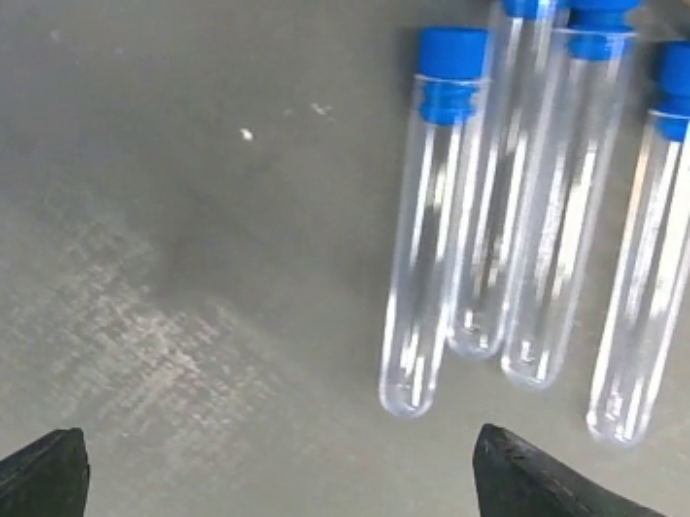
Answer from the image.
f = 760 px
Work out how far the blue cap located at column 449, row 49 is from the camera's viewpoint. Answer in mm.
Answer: 141mm
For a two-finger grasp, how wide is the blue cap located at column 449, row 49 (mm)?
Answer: 12mm
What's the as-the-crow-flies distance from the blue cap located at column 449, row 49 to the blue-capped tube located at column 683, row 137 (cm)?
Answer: 5cm
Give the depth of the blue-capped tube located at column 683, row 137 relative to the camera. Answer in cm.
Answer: 15cm
